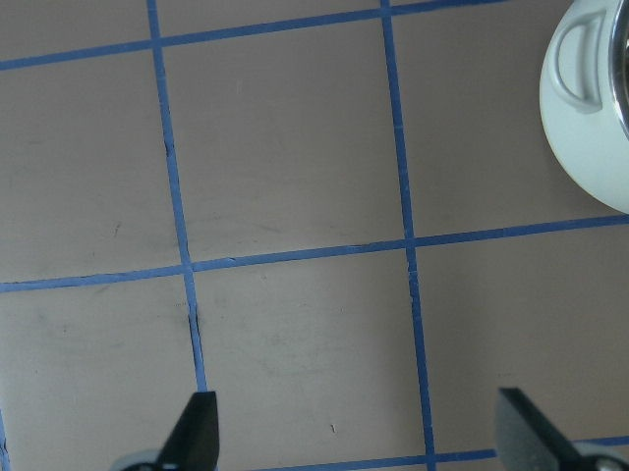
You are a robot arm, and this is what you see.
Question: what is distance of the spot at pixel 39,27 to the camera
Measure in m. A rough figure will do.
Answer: 0.48 meters.

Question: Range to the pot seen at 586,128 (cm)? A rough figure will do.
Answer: 37 centimeters.

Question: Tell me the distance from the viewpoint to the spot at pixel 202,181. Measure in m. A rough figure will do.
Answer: 0.48 meters.

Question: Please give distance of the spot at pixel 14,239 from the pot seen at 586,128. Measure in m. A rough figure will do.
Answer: 0.57 meters.

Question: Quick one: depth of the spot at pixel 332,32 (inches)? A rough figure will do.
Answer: 18 inches.

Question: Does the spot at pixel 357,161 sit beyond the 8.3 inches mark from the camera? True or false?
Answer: True.

